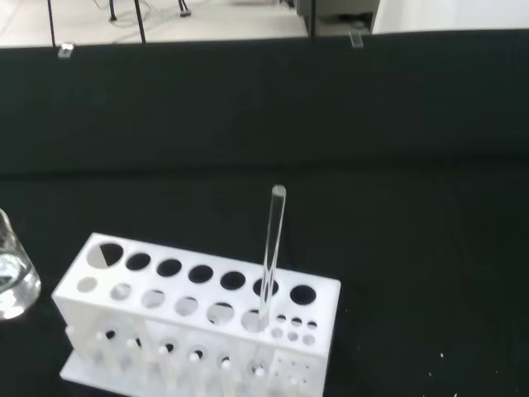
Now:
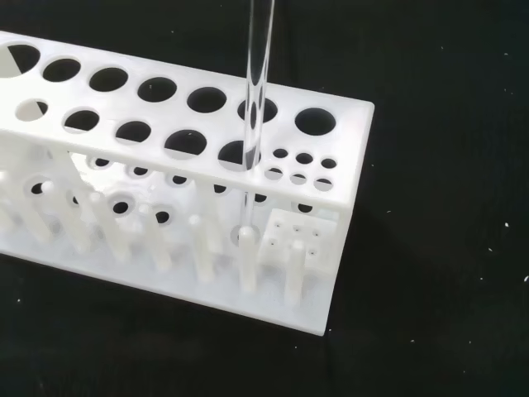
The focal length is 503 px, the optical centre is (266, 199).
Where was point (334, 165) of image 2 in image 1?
[315, 326]
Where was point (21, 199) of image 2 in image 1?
[108, 349]
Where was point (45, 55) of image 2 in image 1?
[126, 251]
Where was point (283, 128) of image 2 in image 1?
[282, 300]
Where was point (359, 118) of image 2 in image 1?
[330, 293]
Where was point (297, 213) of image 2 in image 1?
[293, 353]
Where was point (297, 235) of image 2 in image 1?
[293, 367]
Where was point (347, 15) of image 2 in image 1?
[326, 192]
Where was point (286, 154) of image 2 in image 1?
[285, 319]
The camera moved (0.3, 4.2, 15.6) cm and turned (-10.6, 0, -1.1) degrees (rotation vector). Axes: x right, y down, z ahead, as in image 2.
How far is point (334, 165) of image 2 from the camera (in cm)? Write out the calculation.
In image 1: (315, 326)
Lens distortion: small
Corrected for the turn = (315, 326) rotated by (10.6, 0, 1.1) degrees = (312, 231)
Parallax in y = 231 - 165 = 66 px
Pixels from centre = 231 - 199 = 32 px
Depth = (focal length * move down - pixels from centre * move ahead) / parallax = (503 * 4.2 - 32 * 15.6) / 66 = (2112.6 - 499.2) / 66 = 1613.4 / 66 = 24.4 cm
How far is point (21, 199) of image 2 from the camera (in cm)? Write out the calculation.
In image 1: (108, 349)
Lens distortion: small
Corrected for the turn = (108, 349) rotated by (10.6, 0, 1.1) degrees = (112, 249)
Parallax in x = 112 - 21 = 91 px
Pixels from centre = 112 - 266 = -154 px
Depth = (focal length * move right - pixels from centre * move ahead) / parallax = (503 * 0.3 - (-154) * 15.6) / 91 = (150.9 - (-2402.4)) / 91 = 2553.3 / 91 = 28.1 cm
